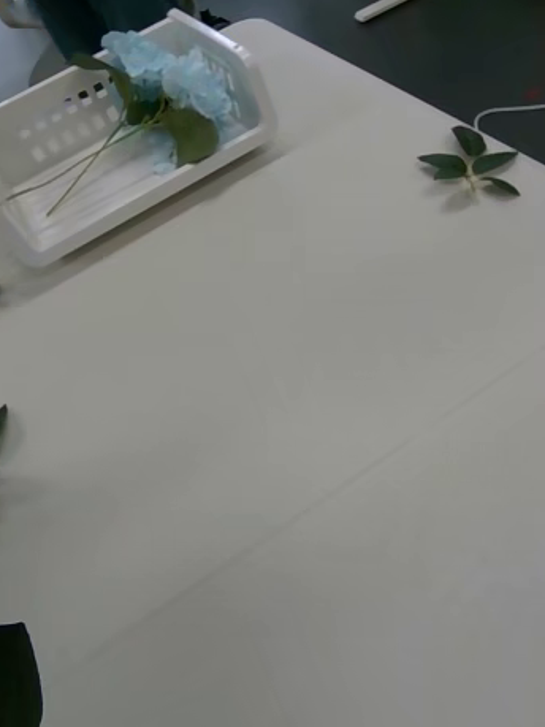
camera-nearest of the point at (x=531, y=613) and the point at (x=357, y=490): the point at (x=531, y=613)
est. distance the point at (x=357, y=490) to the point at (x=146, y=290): 35.3 centimeters
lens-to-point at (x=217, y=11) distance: 311.2 centimeters
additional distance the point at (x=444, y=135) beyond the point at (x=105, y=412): 12.2 centimeters
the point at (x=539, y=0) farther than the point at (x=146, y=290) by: 162.2 centimeters
